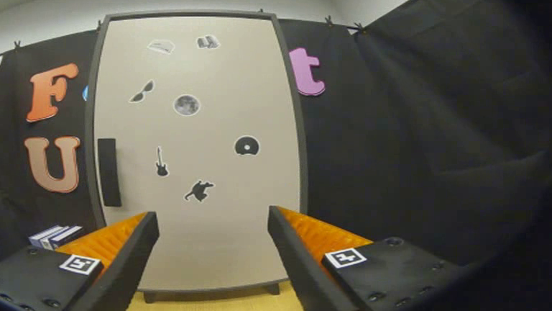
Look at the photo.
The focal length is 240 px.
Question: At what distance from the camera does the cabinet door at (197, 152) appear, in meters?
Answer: 0.384 m

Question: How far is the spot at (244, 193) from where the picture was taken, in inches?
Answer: 16.2 in

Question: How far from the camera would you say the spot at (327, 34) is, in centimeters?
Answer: 120.3 cm

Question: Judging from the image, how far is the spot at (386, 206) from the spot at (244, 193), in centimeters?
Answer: 106.1 cm

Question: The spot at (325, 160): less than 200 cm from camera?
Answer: Yes

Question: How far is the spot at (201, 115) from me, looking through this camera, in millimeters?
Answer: 390 mm

